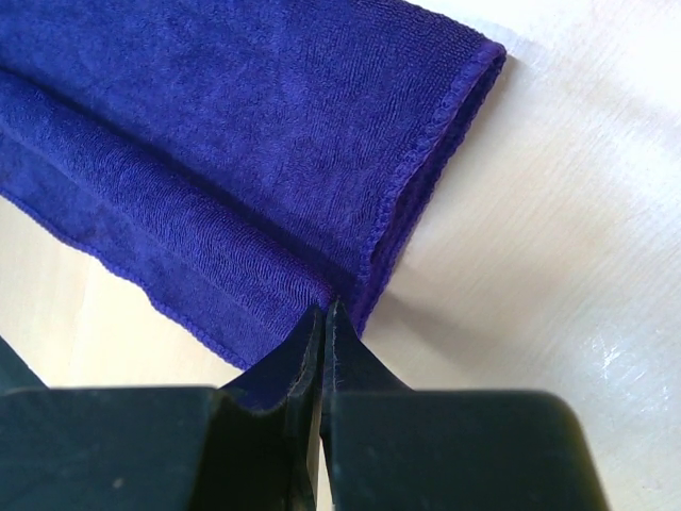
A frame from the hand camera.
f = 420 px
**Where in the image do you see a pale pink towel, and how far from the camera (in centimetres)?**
This photo doesn't show any pale pink towel.

**camera to the towel seen at (214, 139) distance pls
In centimetres, please.**
17.8 cm

